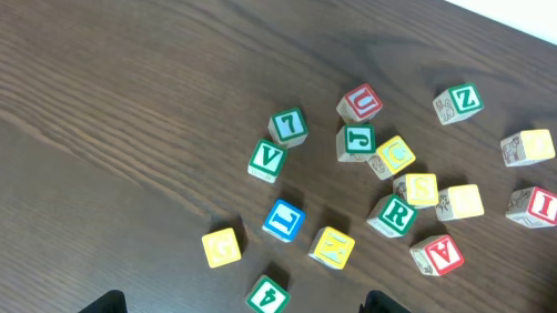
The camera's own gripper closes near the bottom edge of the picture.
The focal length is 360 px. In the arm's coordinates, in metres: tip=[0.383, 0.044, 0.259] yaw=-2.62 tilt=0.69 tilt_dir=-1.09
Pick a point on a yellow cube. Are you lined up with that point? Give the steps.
Yellow cube: at (222, 251)
Going straight down, the gripper lands at: (229, 280)
Error right in the picture: about -0.008 m
Error up in the picture: about 0.026 m
Picture right, in the arm's axes = (cos(yaw), sin(yaw)) = (cos(-2.62), sin(-2.62)) = (-0.867, -0.498)
Picture up, in the arm's axes = (-sin(yaw), cos(yaw)) = (0.498, -0.867)
Move = error right * picture right + error up * picture up = -0.008 * (-0.867, -0.498) + 0.026 * (0.498, -0.867) = (0.020, -0.019) m
New position = tip + move = (0.383, 0.044) + (0.020, -0.019) = (0.403, 0.025) m
Length of the move = sqrt(0.020^2 + (-0.019)^2) = 0.028 m
Lined up (within 0.02 m)? 0.028 >= 0.02, so no
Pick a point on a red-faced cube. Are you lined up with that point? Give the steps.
Red-faced cube: at (535, 207)
Going straight down, the gripper lands at: (229, 280)
Error right in the picture: about 0.291 m
Error up in the picture: about 0.071 m
Picture right, in the arm's axes = (cos(yaw), sin(yaw)) = (cos(-2.62), sin(-2.62)) = (-0.867, -0.498)
Picture up, in the arm's axes = (-sin(yaw), cos(yaw)) = (0.498, -0.867)
Move = error right * picture right + error up * picture up = 0.291 * (-0.867, -0.498) + 0.071 * (0.498, -0.867) = (-0.217, -0.206) m
New position = tip + move = (0.383, 0.044) + (-0.217, -0.206) = (0.166, -0.162) m
Length of the move = sqrt((-0.217)^2 + (-0.206)^2) = 0.299 m
Lined up (within 0.02 m)? 0.299 >= 0.02, so no
